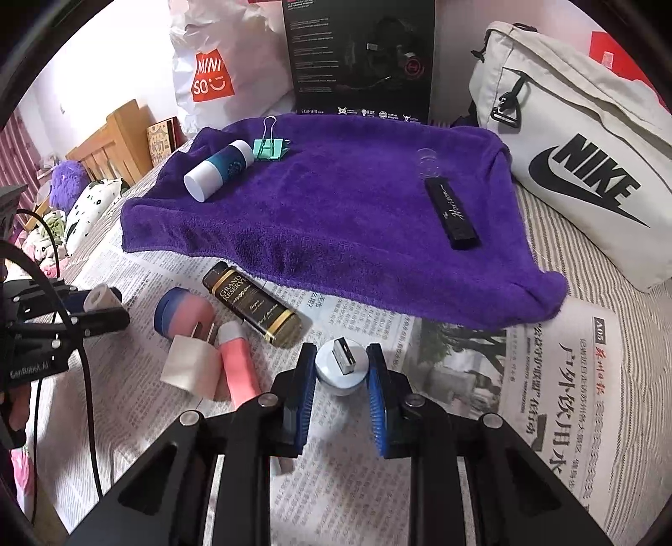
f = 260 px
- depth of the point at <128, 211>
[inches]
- Around 7.2 inches.
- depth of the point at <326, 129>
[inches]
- Around 10.6 inches.
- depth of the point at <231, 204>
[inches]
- Around 8.6 inches.
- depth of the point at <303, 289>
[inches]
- Around 6.3 inches.
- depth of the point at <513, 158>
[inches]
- Around 7.9 inches.
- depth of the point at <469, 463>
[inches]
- Around 2.4 inches.
